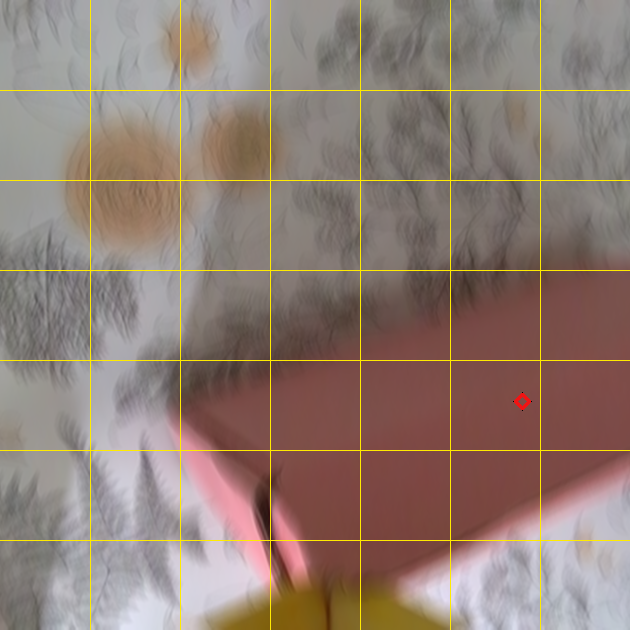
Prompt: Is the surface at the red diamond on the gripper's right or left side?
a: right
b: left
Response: a

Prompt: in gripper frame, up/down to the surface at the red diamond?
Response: up 0.9 centimetres

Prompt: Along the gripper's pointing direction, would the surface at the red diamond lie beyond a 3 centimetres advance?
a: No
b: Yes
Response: b

